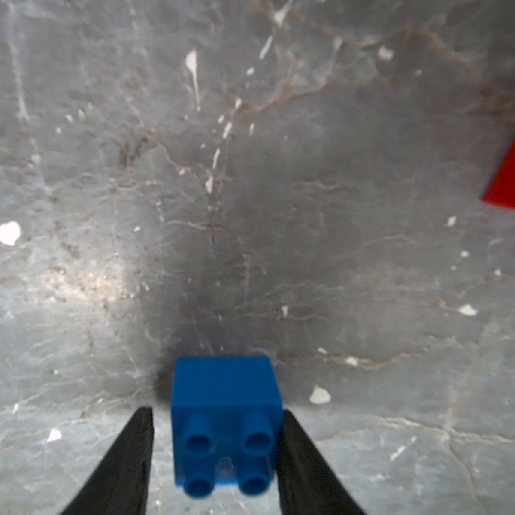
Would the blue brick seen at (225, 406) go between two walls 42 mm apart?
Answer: Yep.
